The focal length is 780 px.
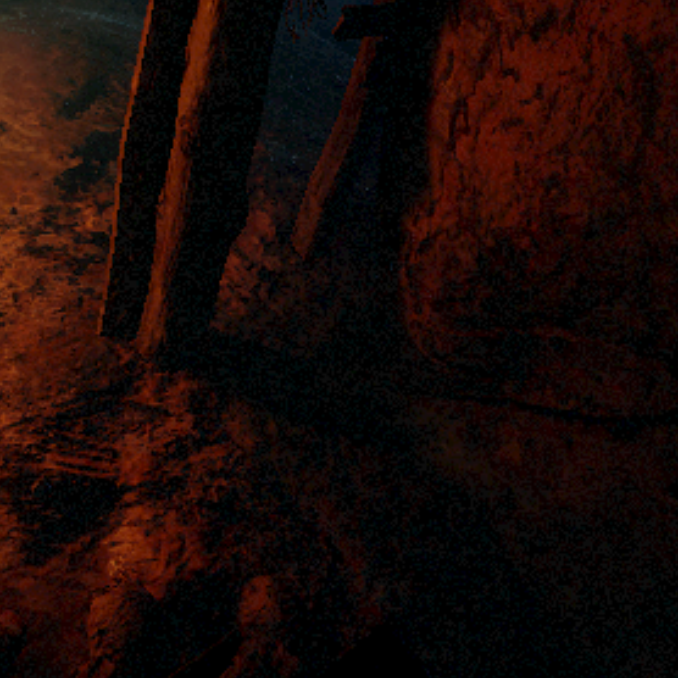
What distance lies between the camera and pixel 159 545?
10.5 feet

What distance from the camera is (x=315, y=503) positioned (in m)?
3.74

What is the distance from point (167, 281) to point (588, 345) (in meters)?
1.88

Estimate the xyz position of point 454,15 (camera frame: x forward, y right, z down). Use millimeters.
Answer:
(2711, 408, -1158)

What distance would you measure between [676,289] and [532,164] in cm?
62

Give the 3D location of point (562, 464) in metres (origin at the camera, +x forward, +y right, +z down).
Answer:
(3.42, 0.93, 0.51)

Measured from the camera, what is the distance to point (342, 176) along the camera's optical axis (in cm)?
475

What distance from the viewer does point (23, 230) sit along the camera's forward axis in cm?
451

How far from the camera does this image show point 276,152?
580 centimetres

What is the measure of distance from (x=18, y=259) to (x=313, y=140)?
2884 mm

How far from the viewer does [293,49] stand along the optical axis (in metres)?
7.77

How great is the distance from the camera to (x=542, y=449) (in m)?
3.51

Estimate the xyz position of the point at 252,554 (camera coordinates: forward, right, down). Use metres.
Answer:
(3.28, -0.36, 0.87)

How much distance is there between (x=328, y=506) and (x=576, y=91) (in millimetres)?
2194

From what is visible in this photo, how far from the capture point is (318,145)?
20.7ft

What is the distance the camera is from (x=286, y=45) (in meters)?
7.82
